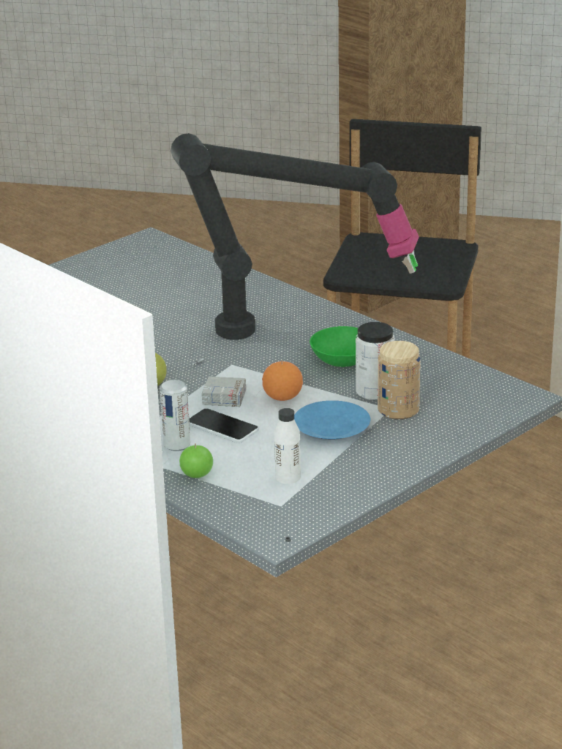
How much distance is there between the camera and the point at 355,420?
309.8 cm

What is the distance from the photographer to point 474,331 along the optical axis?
548.6 centimetres

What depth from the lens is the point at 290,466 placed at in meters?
2.889

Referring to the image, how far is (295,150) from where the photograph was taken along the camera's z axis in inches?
255.93

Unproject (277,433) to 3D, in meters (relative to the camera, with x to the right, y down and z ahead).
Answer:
(-0.006, 0.109, 2.868)

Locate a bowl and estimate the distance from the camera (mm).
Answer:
(335,345), 3380 mm

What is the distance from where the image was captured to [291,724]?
12.065 ft

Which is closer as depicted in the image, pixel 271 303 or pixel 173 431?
pixel 173 431

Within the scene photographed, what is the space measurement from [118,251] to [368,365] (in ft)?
3.265

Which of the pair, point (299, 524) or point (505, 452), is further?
point (505, 452)

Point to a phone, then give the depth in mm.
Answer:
(222, 426), 3089 mm

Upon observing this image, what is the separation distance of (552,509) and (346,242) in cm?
116.1

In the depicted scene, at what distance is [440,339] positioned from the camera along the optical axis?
17.837 feet

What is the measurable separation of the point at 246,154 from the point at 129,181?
353.9 cm

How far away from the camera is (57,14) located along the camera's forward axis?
21.244 ft

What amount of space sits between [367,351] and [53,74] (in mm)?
3867

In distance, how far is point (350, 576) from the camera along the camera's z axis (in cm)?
420.2

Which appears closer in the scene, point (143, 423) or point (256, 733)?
point (143, 423)

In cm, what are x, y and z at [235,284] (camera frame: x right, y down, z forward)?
(-10.0, -19.7, 339.7)
